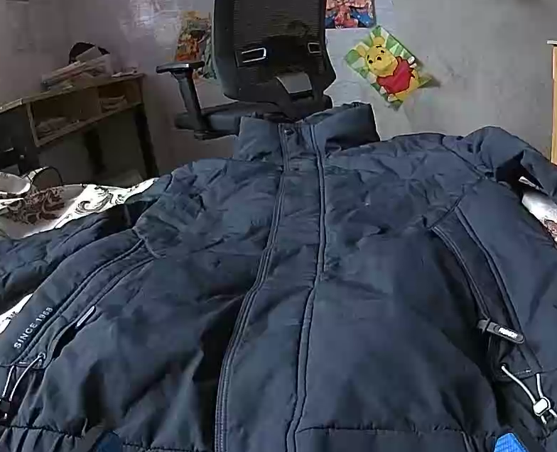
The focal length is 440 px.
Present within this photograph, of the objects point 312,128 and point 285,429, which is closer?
point 285,429

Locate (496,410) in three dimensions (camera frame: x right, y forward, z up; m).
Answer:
(0.135, 0.228, -0.110)

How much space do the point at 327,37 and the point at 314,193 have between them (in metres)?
1.741

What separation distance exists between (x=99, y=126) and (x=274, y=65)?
4.219 feet

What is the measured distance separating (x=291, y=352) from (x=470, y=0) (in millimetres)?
2272

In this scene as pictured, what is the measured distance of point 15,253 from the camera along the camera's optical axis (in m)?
0.544

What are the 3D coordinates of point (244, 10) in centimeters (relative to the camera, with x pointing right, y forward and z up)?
(-11.1, 122.3, 66.8)

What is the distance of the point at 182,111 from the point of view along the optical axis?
220.0cm

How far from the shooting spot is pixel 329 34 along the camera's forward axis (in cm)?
203.5

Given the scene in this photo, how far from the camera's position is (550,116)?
206.2 cm

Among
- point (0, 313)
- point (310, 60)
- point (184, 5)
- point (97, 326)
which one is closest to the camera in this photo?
point (97, 326)

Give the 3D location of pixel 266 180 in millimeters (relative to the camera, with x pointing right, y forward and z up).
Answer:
(-17, 637, 67)

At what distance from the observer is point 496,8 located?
1890 millimetres

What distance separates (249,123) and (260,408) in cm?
58.1

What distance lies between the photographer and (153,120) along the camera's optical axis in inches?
87.25

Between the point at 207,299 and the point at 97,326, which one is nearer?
the point at 97,326

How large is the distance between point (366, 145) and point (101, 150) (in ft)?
6.413

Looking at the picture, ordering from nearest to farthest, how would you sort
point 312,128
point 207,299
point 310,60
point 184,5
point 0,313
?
point 207,299, point 0,313, point 312,128, point 310,60, point 184,5

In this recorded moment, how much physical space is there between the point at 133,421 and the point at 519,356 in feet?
0.882

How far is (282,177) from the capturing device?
635 millimetres

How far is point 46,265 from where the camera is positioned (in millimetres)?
492

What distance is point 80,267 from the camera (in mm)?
427
